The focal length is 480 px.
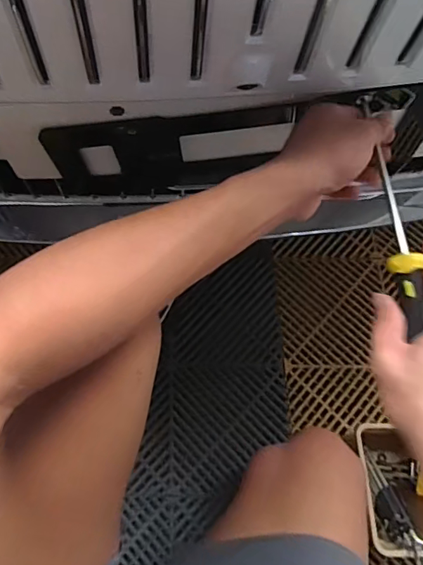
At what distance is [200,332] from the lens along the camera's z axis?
2.912 feet

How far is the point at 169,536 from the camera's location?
79.6cm

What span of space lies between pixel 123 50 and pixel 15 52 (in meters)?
0.083

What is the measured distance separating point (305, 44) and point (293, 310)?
23.74 inches

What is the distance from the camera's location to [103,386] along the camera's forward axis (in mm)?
346

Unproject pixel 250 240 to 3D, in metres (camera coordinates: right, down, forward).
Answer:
(0.025, -0.034, 0.353)

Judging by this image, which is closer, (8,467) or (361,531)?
(8,467)

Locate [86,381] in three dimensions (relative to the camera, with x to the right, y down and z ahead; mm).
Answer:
(-91, 66, 341)

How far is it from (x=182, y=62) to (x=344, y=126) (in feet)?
0.447

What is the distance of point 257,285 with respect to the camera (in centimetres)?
91.4

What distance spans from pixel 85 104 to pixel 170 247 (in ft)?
0.601

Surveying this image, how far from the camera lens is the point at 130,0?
0.946 ft

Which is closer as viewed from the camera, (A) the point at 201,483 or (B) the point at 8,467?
(B) the point at 8,467

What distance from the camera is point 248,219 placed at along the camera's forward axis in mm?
338

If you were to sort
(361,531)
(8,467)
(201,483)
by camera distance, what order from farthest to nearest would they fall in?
(201,483)
(361,531)
(8,467)

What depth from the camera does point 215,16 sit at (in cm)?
31.0

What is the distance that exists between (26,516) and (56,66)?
13.22 inches

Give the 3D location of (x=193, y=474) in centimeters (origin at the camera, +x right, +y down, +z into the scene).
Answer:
(-4.0, 29.6, 82.7)

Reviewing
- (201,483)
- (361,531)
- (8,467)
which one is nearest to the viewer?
(8,467)

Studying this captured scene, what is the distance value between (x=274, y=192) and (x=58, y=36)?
0.194 m

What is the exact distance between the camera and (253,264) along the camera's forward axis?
0.926m

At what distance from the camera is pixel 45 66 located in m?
0.338
